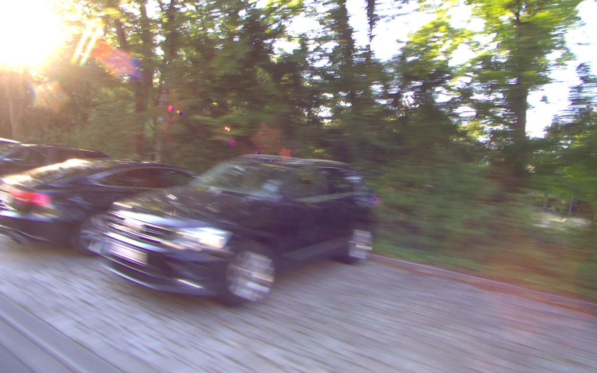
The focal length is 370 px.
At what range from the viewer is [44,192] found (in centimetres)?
476

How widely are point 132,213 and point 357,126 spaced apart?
5201mm

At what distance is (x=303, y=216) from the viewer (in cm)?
452

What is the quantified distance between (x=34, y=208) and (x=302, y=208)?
3287mm

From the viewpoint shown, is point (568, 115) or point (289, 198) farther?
point (568, 115)

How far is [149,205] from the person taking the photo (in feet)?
12.4

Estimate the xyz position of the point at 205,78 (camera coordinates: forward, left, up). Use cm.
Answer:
(960, 241, 269)

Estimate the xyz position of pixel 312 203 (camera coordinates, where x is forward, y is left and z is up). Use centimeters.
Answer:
(473, -18, -21)

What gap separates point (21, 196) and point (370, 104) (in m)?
6.73

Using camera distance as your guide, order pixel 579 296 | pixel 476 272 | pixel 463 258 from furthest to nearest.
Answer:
pixel 463 258
pixel 476 272
pixel 579 296

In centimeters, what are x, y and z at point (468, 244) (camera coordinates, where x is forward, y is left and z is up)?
(686, -323, -106)

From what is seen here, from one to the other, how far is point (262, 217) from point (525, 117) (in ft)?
28.3

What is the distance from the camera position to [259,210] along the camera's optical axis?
4025mm

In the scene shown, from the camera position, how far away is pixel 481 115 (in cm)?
755

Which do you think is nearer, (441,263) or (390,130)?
(441,263)

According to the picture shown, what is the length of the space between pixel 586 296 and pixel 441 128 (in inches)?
176

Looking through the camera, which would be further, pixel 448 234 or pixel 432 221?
pixel 432 221

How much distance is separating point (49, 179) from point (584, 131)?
10.1 metres

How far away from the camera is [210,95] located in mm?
9379

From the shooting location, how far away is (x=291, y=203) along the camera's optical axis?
4.40m

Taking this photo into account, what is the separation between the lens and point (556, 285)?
5296 mm

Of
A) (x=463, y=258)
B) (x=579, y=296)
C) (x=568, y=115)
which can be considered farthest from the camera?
(x=568, y=115)

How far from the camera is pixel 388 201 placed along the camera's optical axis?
7.49 metres
